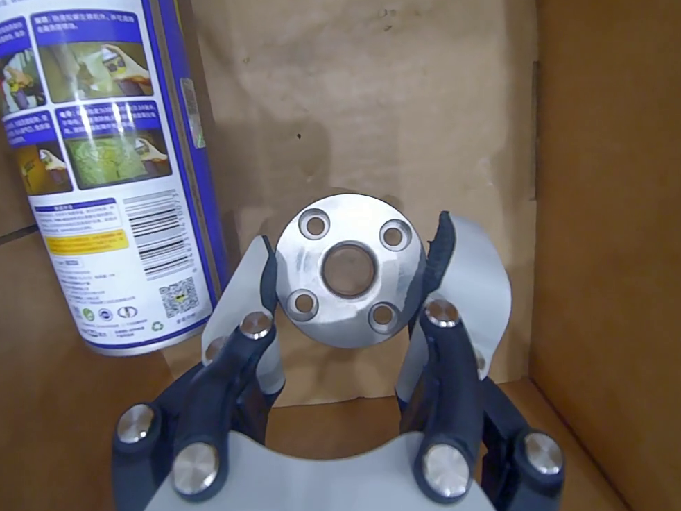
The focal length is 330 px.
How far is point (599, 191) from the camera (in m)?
0.124
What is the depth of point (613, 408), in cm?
13.2
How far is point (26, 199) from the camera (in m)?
0.121
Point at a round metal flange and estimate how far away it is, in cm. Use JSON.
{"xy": [351, 257], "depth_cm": 11.7}
